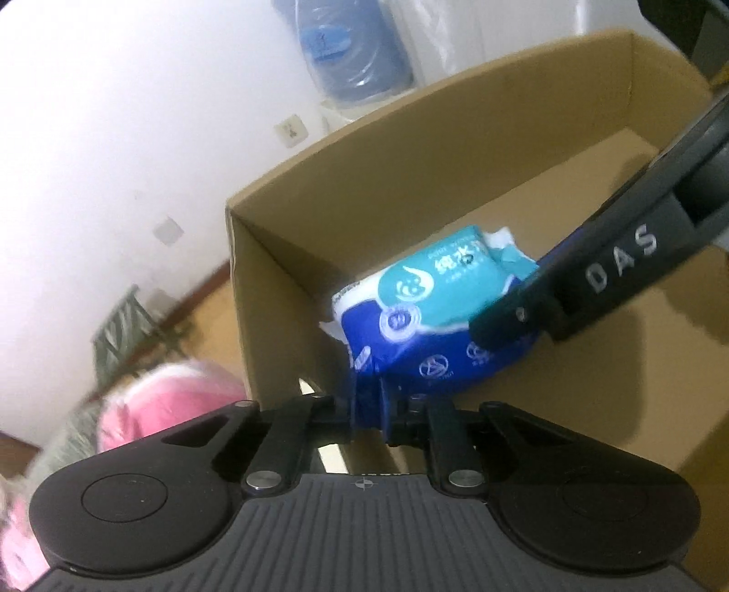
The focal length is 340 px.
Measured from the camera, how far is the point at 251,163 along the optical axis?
0.91 metres

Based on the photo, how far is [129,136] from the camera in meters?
0.66

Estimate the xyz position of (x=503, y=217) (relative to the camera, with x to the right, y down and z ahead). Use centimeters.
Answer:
(10.2, -6.0, 22.6)

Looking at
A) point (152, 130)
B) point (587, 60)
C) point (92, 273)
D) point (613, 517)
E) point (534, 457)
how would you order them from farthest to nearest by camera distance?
1. point (92, 273)
2. point (152, 130)
3. point (587, 60)
4. point (534, 457)
5. point (613, 517)

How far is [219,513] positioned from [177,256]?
1.15m

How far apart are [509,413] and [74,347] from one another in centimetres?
154.0

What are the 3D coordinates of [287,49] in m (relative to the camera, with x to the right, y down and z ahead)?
(-0.193, -0.643, 0.681)

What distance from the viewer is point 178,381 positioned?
0.40m

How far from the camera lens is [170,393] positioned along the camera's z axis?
372 millimetres

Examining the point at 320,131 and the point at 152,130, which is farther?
the point at 320,131

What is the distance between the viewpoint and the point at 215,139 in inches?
31.36

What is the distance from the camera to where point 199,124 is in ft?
2.43

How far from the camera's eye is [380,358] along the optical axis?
0.15m

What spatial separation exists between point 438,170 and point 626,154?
7.03 inches

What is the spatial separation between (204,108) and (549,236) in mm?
871

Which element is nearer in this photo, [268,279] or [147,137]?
[268,279]

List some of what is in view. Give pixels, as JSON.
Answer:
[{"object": "blue water bottle", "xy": [350, 46]}]

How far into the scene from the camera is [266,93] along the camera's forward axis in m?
0.76
